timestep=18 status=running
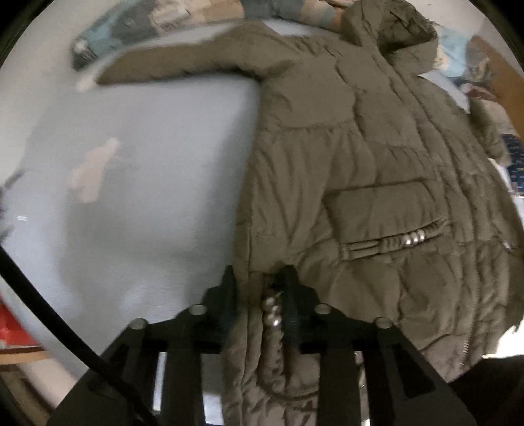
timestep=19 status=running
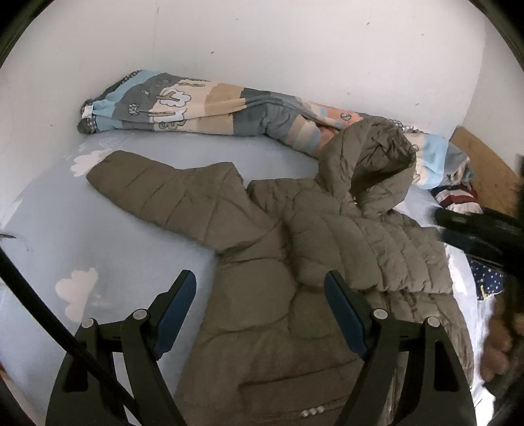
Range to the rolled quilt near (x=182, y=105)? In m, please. 0.539 m
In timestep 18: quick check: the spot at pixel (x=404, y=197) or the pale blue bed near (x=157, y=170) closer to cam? The spot at pixel (x=404, y=197)
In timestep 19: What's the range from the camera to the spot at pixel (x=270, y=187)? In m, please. 0.392 m
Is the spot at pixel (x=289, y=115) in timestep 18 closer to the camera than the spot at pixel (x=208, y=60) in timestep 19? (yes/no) Yes
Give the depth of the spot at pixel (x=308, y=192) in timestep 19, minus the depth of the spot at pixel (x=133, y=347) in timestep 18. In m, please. 0.343 m
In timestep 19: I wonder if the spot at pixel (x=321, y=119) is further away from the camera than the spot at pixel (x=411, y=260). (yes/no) Yes
